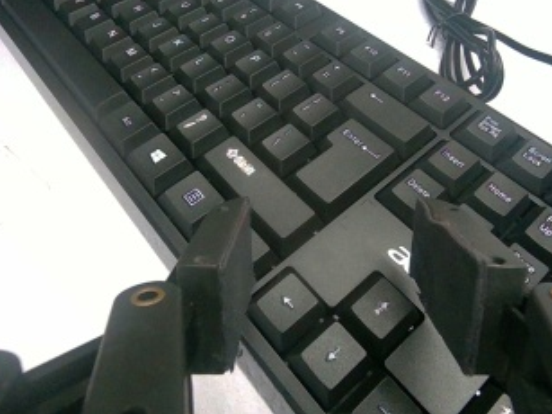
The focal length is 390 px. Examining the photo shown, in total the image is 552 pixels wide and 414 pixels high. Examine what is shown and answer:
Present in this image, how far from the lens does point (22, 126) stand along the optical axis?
0.18 metres

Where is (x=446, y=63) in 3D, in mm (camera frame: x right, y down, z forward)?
(86, -72, 190)

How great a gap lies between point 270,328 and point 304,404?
0.84 inches

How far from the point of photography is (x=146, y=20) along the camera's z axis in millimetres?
191

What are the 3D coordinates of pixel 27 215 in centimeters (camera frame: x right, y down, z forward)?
(-9.7, 0.3, 15.8)

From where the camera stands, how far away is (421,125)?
141 mm

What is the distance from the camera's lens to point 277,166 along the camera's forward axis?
0.14 metres

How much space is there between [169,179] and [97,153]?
36 mm

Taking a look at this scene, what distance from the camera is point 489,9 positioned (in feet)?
0.72

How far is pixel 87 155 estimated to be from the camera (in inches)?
6.72

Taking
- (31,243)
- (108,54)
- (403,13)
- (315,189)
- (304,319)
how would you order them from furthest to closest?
(403,13) → (108,54) → (31,243) → (315,189) → (304,319)

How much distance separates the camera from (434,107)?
0.15 metres

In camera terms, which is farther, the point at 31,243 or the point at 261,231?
the point at 31,243

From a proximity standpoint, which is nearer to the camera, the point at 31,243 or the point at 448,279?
the point at 448,279

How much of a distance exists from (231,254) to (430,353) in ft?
0.22

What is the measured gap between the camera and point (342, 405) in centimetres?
10.0

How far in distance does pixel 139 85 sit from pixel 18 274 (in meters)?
0.09

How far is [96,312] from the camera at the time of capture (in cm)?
13.4

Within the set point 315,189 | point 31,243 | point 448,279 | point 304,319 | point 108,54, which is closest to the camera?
point 448,279

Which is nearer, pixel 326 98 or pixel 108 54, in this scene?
pixel 326 98

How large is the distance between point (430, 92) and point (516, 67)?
7.7cm

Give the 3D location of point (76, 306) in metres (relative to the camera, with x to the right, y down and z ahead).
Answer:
(-0.067, 0.034, 0.136)

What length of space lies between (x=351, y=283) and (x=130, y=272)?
78 millimetres
